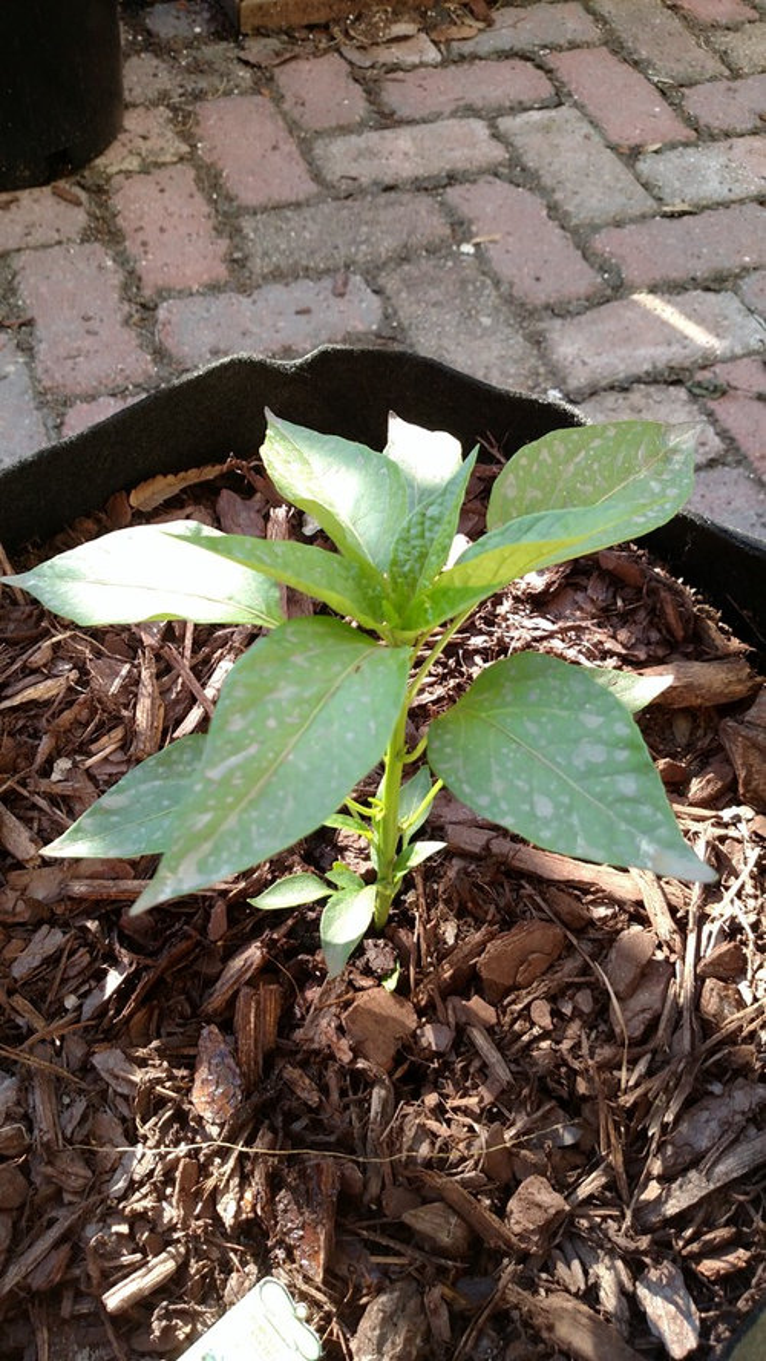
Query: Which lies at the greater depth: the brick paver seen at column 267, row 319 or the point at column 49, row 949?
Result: The brick paver seen at column 267, row 319
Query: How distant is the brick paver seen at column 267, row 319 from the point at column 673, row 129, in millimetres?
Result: 495 millimetres
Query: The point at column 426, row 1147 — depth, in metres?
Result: 1.04 metres
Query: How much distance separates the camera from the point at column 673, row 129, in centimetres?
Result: 187 centimetres
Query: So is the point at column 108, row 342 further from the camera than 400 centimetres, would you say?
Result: No
